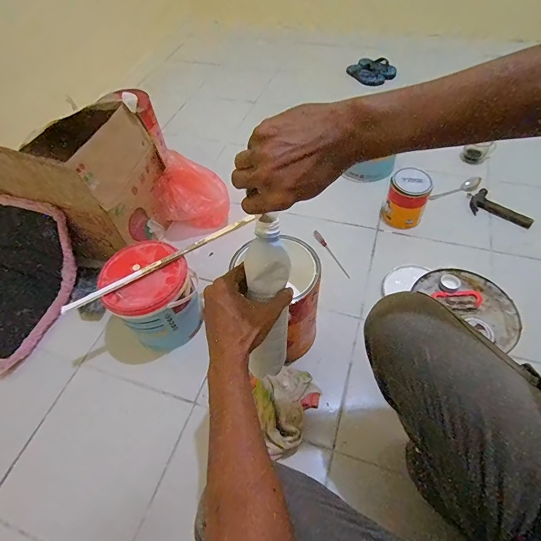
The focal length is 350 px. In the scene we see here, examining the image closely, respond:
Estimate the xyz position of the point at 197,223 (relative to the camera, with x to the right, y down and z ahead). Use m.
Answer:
(-0.223, -0.142, 1.067)

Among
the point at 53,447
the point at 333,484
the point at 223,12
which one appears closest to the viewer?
the point at 333,484

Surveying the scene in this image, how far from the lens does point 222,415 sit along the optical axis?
369 mm

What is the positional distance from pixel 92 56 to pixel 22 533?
2103mm

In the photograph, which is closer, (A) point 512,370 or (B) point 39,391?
(A) point 512,370

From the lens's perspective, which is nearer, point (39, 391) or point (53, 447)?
point (53, 447)

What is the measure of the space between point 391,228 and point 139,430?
32.24 inches

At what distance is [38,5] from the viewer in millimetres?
1645

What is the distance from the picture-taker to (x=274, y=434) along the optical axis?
67.6 cm

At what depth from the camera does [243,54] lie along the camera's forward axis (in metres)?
1.65

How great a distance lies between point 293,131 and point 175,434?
26.55 inches

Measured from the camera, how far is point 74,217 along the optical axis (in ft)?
2.86

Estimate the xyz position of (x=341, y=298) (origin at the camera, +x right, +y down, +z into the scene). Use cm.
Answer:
(18.1, 7.1, 89.7)

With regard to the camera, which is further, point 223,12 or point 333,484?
point 223,12

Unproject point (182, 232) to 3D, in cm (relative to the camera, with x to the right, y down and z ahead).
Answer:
(-26.9, -11.7, 106.9)

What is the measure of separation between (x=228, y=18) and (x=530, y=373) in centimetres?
216.9

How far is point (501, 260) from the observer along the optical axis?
930 millimetres

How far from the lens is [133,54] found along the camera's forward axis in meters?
1.96

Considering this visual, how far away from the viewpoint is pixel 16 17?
159.7 cm

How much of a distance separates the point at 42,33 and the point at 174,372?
188.7 cm

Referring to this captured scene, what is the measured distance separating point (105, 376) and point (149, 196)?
18.19 inches

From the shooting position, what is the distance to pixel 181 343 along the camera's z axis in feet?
2.77

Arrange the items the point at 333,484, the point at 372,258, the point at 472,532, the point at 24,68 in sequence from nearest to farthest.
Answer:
the point at 472,532 < the point at 333,484 < the point at 372,258 < the point at 24,68
